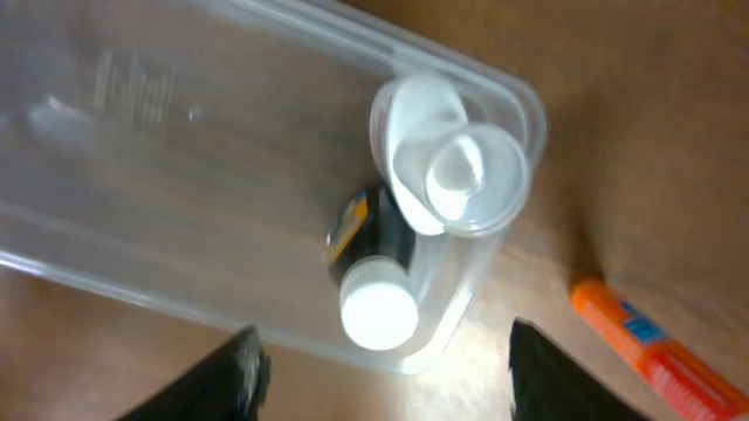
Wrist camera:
If you stood behind the lens, would the orange tube be on your right compared to the white ribbed cap near (378, 303)? Format: JSON
Answer: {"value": "yes"}
Sorting the white ribbed cap near (378, 303) and the orange tube by pixel row counted from the top, smallest first, which ends up first in the list: the orange tube or the white ribbed cap near (378, 303)? Format: JSON
Answer: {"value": "the white ribbed cap"}
Would turning the camera left swing it toward or away from the orange tube? Format: JSON
Answer: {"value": "away from"}
